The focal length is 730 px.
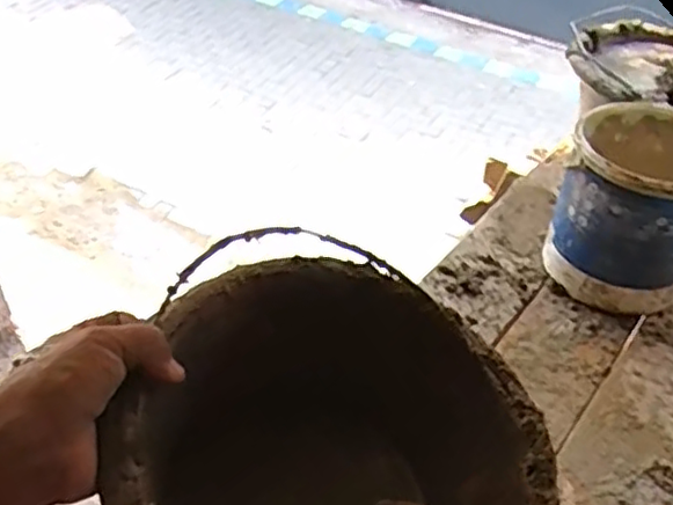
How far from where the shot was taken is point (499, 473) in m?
0.46

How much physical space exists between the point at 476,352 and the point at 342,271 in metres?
0.10

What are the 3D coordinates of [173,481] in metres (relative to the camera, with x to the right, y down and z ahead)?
(-0.107, 0.150, 0.481)

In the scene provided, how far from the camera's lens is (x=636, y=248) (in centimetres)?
80.7

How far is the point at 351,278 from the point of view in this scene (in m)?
0.47

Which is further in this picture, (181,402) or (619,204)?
(619,204)

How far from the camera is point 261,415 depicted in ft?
1.61

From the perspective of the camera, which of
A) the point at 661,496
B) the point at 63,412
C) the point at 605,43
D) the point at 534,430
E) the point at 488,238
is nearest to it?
the point at 63,412

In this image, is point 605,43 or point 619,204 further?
point 605,43

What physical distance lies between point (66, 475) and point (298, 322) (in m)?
0.18

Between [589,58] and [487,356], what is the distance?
27.24 inches

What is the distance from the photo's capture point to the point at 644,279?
2.745 ft

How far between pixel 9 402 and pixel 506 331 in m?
0.63

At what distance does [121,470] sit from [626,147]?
0.78m

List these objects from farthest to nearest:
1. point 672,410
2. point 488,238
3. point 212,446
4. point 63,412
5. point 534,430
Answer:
point 488,238 > point 672,410 > point 212,446 > point 534,430 > point 63,412

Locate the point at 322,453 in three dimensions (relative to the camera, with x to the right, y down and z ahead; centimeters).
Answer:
(-0.9, 13.6, 49.8)

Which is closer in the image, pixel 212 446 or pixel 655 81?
pixel 212 446

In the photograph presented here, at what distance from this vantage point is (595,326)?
2.872 ft

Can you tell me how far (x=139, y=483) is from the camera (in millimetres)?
346

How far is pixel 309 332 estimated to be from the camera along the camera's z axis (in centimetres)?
48.0

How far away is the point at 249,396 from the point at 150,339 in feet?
0.44

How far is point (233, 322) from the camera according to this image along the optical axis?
1.500 ft

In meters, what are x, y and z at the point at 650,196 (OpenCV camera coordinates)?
(0.331, -0.059, 0.775)
